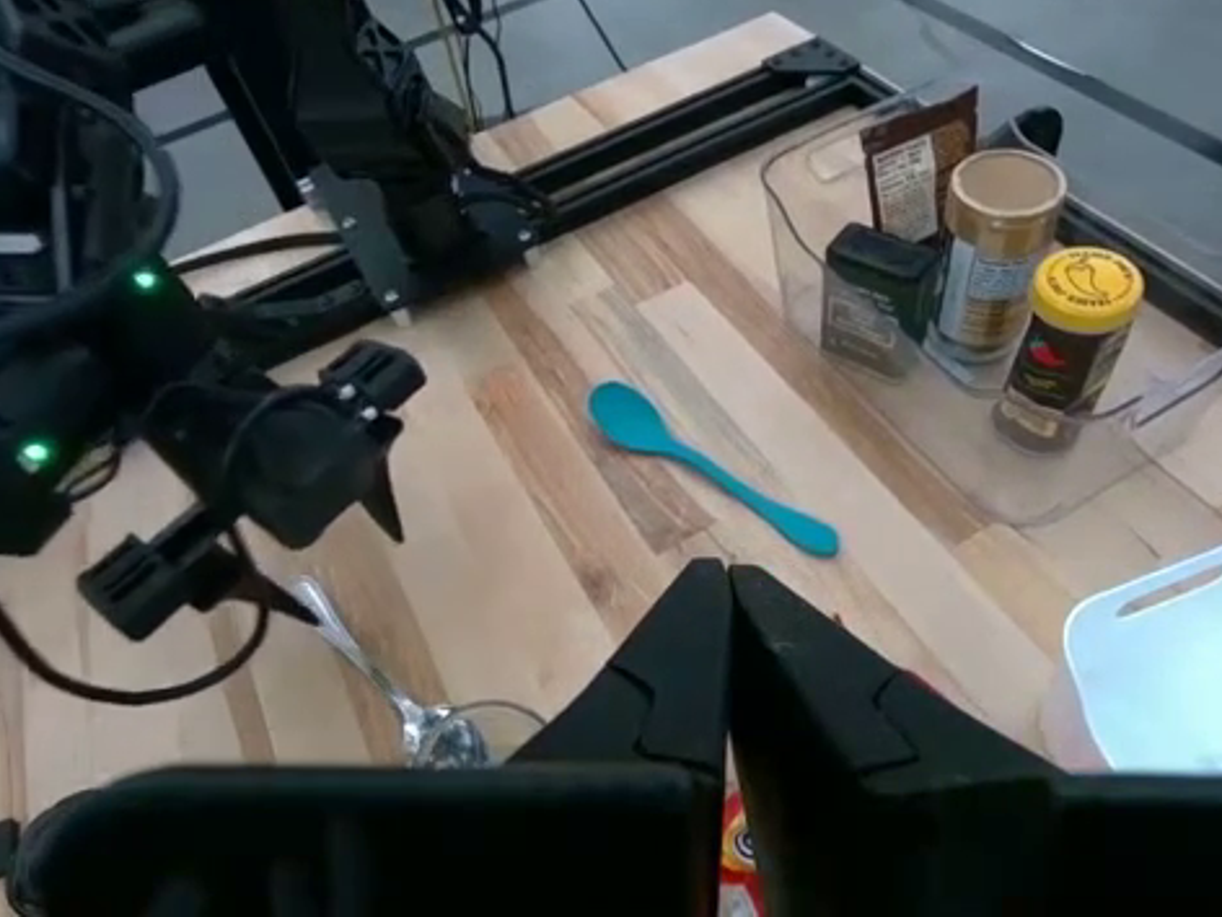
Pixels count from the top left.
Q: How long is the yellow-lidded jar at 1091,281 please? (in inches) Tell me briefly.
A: Probably 4.5 inches.
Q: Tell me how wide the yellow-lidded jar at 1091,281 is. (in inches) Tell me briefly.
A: Something like 1.8 inches.
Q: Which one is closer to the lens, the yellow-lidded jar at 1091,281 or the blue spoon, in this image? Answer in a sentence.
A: The yellow-lidded jar is closer.
